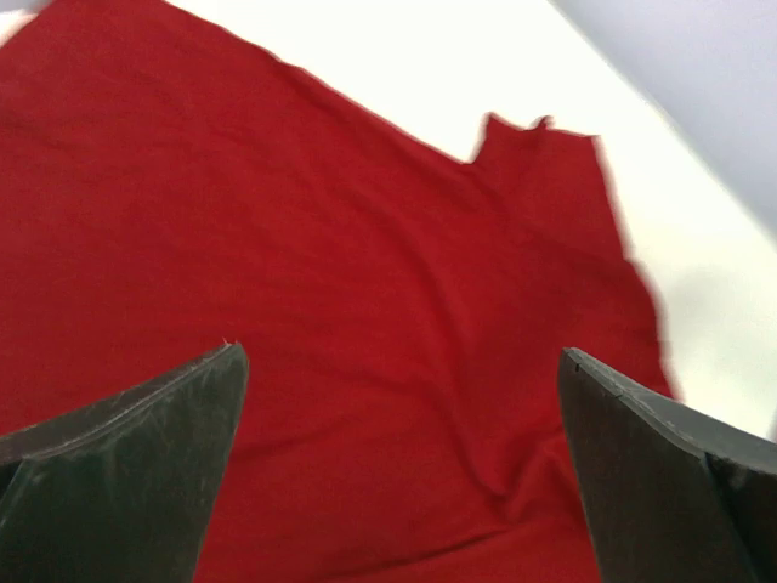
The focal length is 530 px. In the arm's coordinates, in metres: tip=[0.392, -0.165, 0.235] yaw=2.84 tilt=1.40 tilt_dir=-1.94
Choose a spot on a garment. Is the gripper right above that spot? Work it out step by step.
Garment: at (169, 205)
Spot straight below the gripper: (276, 478)
Error right in the picture ≈ -0.101 m
Error up in the picture ≈ 0.176 m
Picture right, in the arm's axes = (cos(yaw), sin(yaw)) = (cos(2.84), sin(2.84)) = (-0.955, 0.297)
Picture up, in the arm's axes = (-sin(yaw), cos(yaw)) = (-0.297, -0.955)
Move = error right × picture right + error up × picture up = -0.101 × (-0.955, 0.297) + 0.176 × (-0.297, -0.955) = (0.044, -0.198) m
Goal = tip + move = (0.392, -0.165) + (0.044, -0.198) = (0.436, -0.363) m
Length of the move = √(0.044² + (-0.198)²) = 0.203 m
Lined up (within 0.02 m)? 0.203 ≥ 0.02, so no
